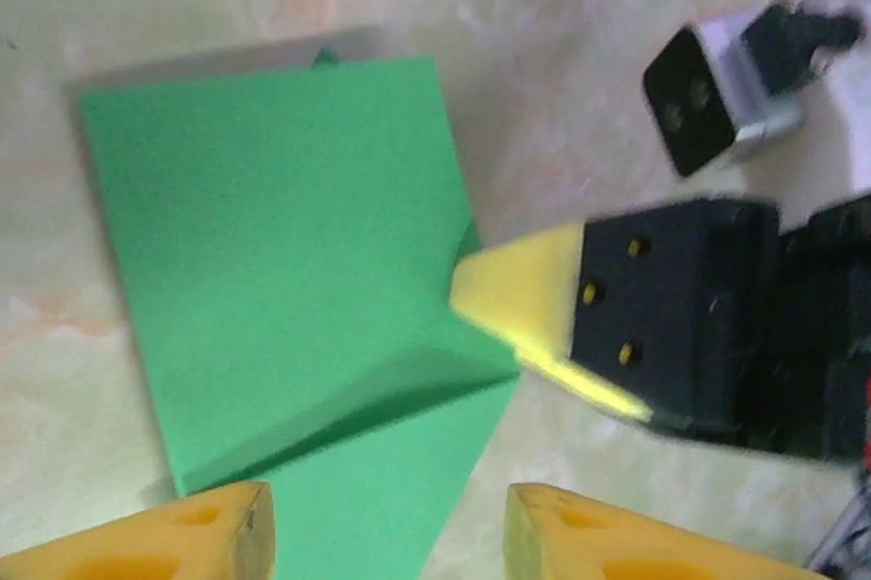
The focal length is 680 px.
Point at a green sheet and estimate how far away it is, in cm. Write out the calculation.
Pixel: (286, 208)
Edge pixels: (155, 403), (461, 321)
Size in the image = sqrt((461 - 155)^2 + (403 - 321)^2) = 317 px
True size ≈ 8.5 cm
Distance from the camera = focal length * true size / size in the image = 680 * 8.5 / 317 = 18.2 cm
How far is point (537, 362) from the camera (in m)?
0.190
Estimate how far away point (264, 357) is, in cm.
17.0
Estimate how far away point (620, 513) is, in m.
0.079
